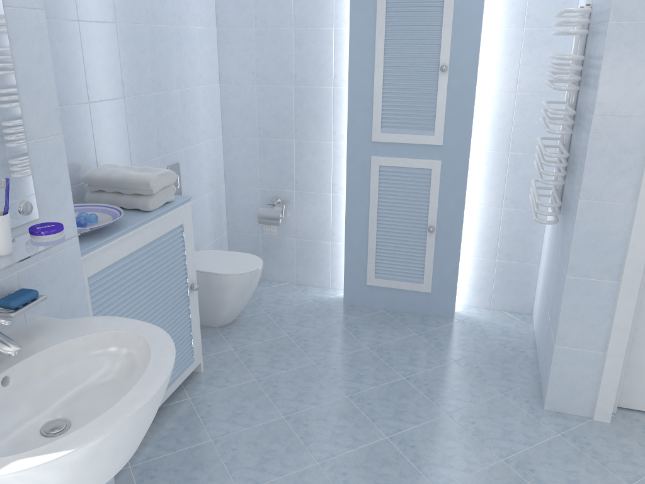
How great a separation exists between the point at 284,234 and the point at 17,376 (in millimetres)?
2496

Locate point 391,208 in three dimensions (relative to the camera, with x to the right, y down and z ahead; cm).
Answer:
(41, -20, 331)

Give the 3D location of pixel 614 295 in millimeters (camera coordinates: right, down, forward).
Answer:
(1214, 221, 2323)

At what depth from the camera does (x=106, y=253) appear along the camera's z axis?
2.02 meters

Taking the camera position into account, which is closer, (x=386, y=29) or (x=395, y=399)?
(x=395, y=399)

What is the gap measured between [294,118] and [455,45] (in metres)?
1.08

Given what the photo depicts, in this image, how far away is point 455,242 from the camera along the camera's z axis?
3269mm

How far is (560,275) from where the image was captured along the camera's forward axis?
251cm

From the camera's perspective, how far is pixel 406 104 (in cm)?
309

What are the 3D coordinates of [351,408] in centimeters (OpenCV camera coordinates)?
(14, 77, 258)

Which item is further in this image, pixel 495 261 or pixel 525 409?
pixel 495 261

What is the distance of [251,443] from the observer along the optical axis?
2346mm

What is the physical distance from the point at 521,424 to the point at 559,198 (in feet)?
3.38

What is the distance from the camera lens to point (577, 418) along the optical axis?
8.27ft

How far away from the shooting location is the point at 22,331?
1.52 meters

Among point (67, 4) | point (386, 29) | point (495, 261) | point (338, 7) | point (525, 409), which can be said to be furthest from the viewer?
point (495, 261)

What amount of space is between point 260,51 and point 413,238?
1.48 metres

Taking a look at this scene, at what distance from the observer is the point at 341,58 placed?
10.9 feet

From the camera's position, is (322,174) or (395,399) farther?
(322,174)

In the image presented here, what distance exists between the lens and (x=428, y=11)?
2905 millimetres

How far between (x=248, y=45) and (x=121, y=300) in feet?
6.46

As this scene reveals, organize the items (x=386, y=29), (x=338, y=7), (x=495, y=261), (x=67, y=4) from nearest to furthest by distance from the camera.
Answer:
(x=67, y=4)
(x=386, y=29)
(x=338, y=7)
(x=495, y=261)

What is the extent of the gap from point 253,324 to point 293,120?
4.25 feet
